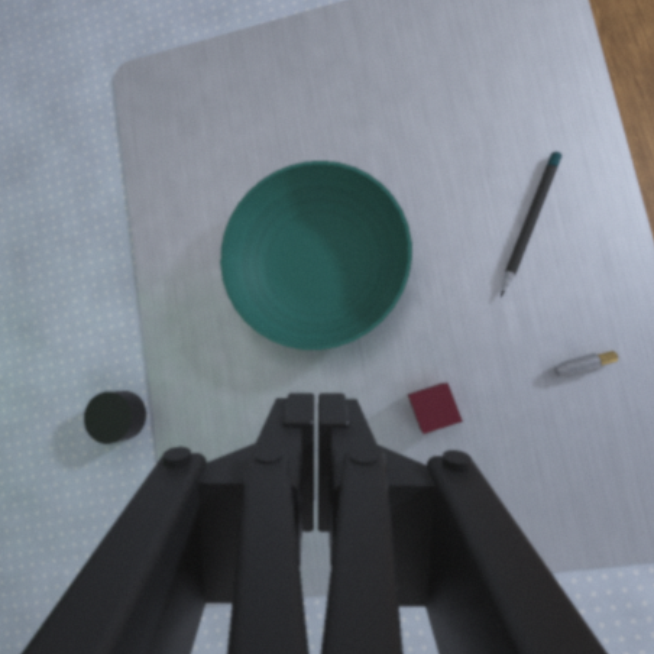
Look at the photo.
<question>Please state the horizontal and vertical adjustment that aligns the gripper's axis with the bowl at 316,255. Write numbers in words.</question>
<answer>Zero centimetres to the left and two centimetres up.</answer>
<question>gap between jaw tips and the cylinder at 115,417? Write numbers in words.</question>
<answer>Thirty-two centimetres.</answer>
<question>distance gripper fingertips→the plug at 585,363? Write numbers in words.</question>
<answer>Thirty centimetres.</answer>
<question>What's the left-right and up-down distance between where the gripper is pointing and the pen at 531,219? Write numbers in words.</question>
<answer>Seventeen centimetres to the right and five centimetres up.</answer>
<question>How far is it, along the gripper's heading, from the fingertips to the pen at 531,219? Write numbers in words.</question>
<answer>Twenty-seven centimetres.</answer>
